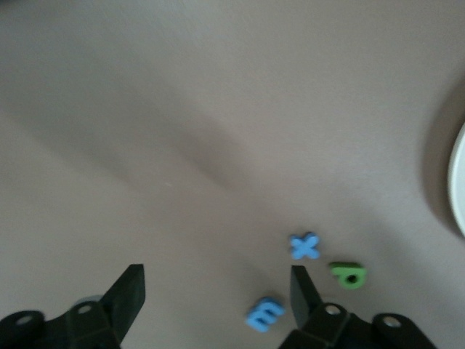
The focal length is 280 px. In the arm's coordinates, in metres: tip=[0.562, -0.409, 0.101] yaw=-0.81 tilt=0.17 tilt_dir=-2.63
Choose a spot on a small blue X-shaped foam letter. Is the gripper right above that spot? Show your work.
Small blue X-shaped foam letter: at (304, 245)
Going straight down, the gripper lands at: (228, 214)
Gap right in the image: about 0.071 m
Gap up in the image: about -0.029 m
Image right, in the arm's axes = (cos(yaw), sin(yaw)) = (cos(-0.81), sin(-0.81)) = (0.689, -0.724)
Image up, in the arm's axes = (-sin(yaw), cos(yaw)) = (0.724, 0.689)
Move = gap right * image right + gap up * image up = 0.071 * (0.689, -0.724) + (-0.029) * (0.724, 0.689) = (0.028, -0.071) m
Target = tip + move = (0.562, -0.409) + (0.028, -0.071) = (0.590, -0.480) m
Distance to move = sqrt(0.028^2 + (-0.071)^2) = 0.076 m
Lined up (within 0.02 m)? 0.076 >= 0.02, so no
